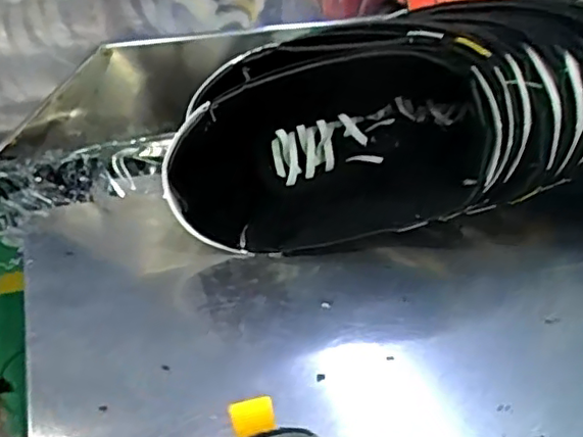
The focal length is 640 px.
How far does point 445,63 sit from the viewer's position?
0.43 m

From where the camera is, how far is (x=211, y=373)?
37.6cm

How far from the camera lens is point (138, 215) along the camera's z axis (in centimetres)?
50.8

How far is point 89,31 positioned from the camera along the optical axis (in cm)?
249.3

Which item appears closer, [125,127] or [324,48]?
[324,48]

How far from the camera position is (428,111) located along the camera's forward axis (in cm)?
54.5

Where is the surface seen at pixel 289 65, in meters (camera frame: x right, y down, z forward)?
(-0.001, -0.101, 0.422)

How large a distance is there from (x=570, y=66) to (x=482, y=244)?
143mm

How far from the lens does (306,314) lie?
420 mm

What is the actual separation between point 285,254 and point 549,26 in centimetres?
25.4

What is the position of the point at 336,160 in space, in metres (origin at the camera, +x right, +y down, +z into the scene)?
(0.035, -0.045, 0.503)

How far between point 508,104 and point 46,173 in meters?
0.38

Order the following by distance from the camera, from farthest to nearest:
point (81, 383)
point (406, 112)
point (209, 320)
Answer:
1. point (406, 112)
2. point (209, 320)
3. point (81, 383)

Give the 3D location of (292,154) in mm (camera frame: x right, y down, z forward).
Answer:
(1, -49, 494)

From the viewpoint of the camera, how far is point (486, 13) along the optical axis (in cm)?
47.6

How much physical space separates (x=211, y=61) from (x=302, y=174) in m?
0.14

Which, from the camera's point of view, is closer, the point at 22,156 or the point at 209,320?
the point at 209,320

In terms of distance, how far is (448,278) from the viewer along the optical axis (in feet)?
1.66

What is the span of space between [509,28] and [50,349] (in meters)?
0.39

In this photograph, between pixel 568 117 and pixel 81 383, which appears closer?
pixel 81 383

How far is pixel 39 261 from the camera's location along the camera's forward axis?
0.46 m

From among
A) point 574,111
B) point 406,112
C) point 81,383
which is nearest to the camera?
point 81,383
